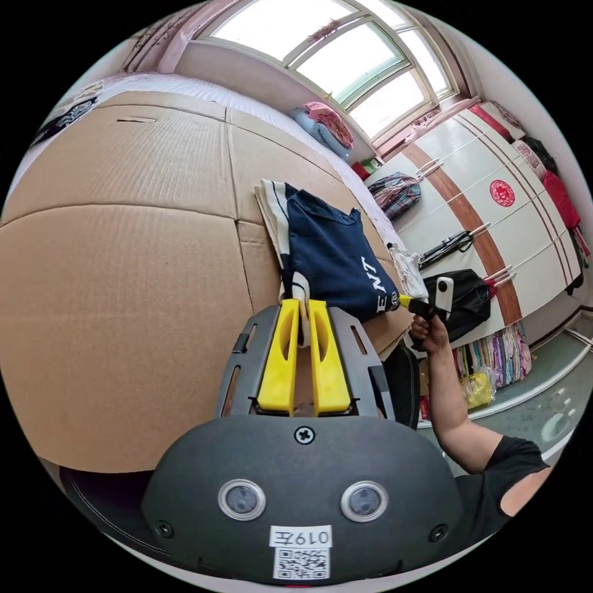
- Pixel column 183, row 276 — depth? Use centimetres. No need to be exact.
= 17
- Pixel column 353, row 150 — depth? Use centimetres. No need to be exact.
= 198
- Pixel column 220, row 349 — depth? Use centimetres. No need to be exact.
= 17
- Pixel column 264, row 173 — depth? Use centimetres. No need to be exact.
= 36
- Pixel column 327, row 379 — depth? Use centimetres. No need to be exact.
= 7
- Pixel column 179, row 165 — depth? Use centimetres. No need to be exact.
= 21
